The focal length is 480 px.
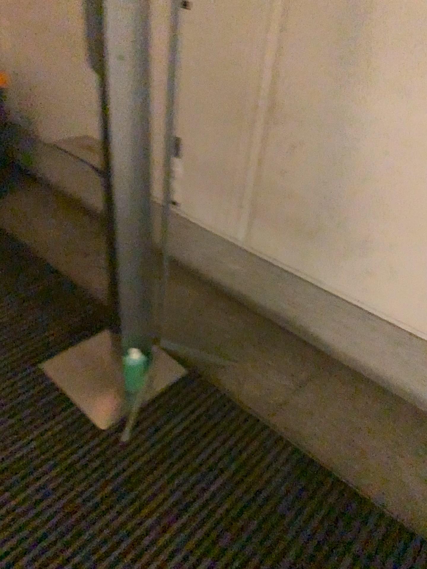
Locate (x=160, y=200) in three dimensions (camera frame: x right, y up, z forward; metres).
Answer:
(-0.25, 0.37, 2.24)

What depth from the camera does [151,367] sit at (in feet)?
5.91

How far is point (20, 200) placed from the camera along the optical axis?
274 centimetres

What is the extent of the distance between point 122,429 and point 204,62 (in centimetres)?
135

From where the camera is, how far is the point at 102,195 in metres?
1.33

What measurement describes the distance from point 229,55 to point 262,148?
346 millimetres

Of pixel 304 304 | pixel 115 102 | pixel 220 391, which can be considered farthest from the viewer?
pixel 304 304

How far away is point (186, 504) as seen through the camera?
4.53ft

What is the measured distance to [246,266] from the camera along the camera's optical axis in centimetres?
208

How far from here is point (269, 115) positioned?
1.70m

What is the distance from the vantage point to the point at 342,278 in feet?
5.88

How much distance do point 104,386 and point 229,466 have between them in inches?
20.4

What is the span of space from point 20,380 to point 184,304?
0.76 metres

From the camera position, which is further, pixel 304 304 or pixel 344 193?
pixel 304 304

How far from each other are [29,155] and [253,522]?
2415 millimetres

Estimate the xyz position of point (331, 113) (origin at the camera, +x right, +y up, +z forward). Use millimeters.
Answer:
(386, 537, 1552)

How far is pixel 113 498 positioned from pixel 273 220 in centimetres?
113

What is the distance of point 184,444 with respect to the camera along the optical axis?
1.55 metres

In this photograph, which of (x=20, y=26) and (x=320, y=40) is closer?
(x=320, y=40)

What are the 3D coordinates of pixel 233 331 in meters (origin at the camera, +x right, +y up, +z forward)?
(0.09, -0.22, 2.02)

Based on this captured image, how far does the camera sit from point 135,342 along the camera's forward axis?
174 centimetres

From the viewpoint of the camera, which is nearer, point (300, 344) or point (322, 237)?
point (322, 237)

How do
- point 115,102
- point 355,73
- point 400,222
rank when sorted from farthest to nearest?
point 400,222, point 355,73, point 115,102
